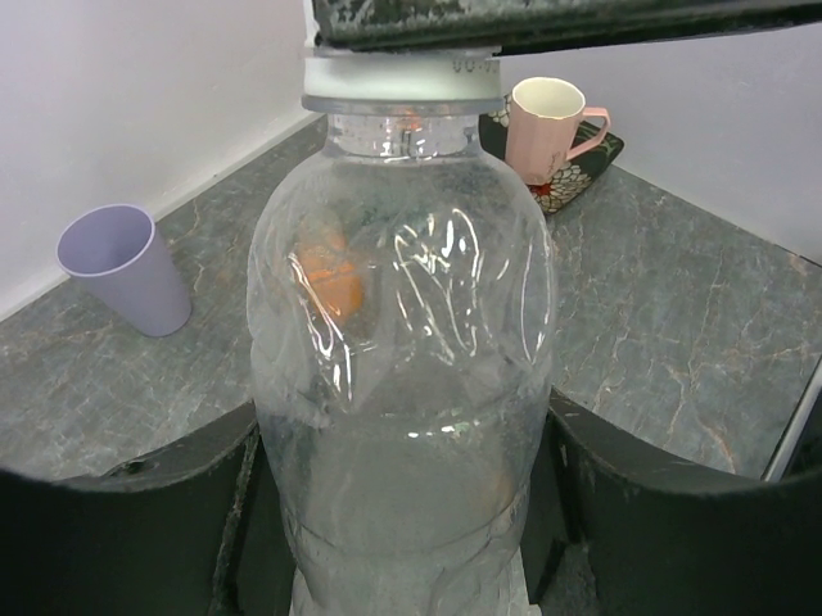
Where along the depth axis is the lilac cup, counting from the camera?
49.9 centimeters

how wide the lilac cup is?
8.1 centimeters

